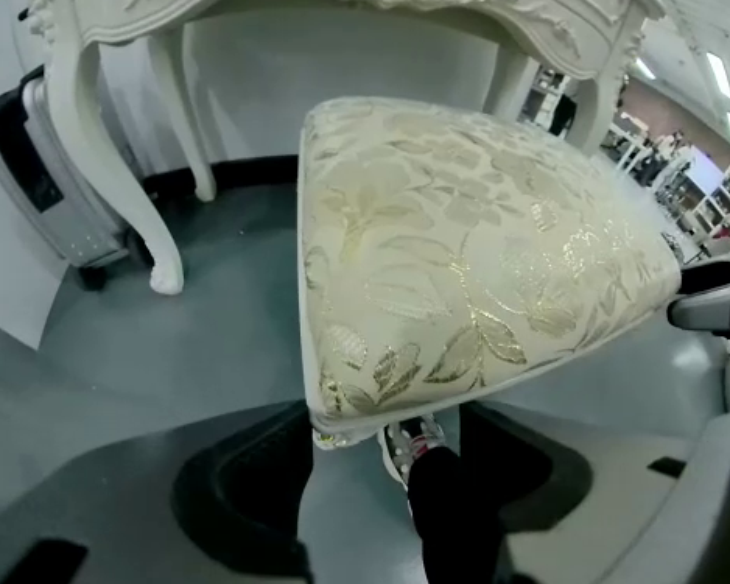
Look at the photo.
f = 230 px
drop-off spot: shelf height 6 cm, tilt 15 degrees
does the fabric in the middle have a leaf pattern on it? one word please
yes
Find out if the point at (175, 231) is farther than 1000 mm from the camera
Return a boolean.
false
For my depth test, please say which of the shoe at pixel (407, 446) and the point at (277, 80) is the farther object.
The point at (277, 80) is farther.
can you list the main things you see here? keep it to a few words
chair, carved table, suitcase, shoe, floor
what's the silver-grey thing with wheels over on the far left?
a suitcase
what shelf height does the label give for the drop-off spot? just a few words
6 cm
